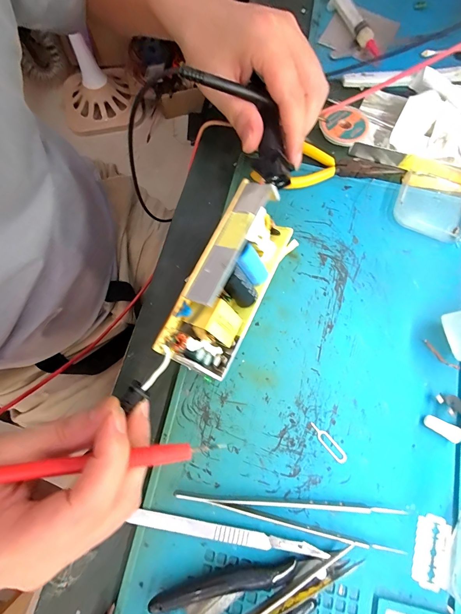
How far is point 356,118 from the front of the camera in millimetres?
275

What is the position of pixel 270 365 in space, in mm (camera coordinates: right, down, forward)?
(30, 45, 229)

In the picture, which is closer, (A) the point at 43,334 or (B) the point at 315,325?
(B) the point at 315,325

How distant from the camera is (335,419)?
220 millimetres

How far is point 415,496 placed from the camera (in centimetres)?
20.7

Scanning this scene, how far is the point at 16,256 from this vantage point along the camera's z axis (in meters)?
0.280

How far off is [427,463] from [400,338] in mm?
89

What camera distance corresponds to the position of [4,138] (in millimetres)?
236

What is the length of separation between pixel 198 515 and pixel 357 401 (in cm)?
13.7

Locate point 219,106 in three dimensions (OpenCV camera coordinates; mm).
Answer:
(-8, -152, 228)

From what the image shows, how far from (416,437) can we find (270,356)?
118 mm

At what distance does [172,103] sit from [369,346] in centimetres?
124.7

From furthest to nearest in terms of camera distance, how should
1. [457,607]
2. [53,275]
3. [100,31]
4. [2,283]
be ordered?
[100,31] → [53,275] → [2,283] → [457,607]

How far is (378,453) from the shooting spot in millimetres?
215

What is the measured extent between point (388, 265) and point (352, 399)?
115 millimetres

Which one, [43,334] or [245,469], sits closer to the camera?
[245,469]

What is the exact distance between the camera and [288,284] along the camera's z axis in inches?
9.70

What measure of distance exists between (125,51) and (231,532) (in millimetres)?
1435

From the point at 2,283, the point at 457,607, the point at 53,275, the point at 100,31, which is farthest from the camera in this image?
the point at 100,31

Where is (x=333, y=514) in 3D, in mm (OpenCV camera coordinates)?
(70, 141, 204)

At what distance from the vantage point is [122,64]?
1.114 meters

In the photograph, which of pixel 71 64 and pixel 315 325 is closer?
pixel 315 325

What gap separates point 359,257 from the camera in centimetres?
25.2
